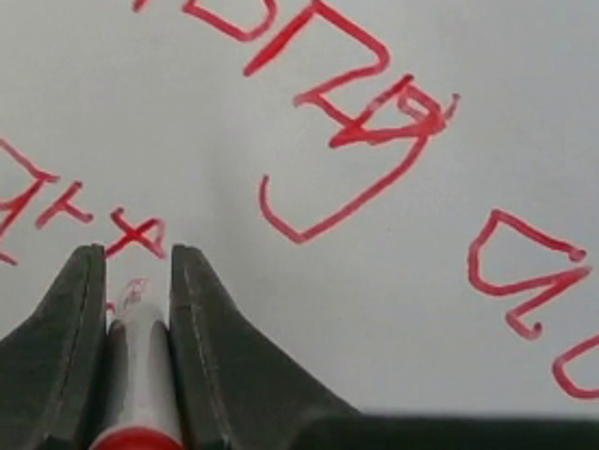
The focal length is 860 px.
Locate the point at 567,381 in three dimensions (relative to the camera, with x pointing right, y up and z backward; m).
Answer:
(0.062, -0.036, -0.217)

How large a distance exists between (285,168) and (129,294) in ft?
0.203

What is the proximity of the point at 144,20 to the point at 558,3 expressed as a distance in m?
0.094

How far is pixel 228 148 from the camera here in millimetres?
214

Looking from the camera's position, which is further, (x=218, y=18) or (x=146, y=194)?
(x=146, y=194)

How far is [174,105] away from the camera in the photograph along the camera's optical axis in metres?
0.213

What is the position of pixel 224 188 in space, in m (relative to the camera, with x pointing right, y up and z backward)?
(-0.019, 0.010, -0.218)

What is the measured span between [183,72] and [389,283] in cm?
7.2

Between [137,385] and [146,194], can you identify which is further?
[146,194]

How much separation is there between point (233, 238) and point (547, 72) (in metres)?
0.085

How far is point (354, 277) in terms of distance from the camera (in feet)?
0.715

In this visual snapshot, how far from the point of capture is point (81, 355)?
0.317 ft

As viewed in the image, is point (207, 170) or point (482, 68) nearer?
point (482, 68)

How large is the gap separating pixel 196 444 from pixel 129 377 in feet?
0.086

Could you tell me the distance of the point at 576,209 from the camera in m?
0.201

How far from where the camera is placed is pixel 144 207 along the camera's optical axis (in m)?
0.228

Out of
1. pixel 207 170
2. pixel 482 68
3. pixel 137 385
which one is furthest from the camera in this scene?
pixel 207 170

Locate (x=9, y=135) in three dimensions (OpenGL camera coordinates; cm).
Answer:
(-8.1, 2.5, -23.0)

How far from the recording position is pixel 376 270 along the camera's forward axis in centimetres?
21.6

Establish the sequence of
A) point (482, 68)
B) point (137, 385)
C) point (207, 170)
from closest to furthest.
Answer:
point (137, 385), point (482, 68), point (207, 170)

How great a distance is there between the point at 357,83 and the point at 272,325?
0.224 feet

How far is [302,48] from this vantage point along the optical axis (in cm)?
20.0

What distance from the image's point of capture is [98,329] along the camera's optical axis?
10.8 centimetres
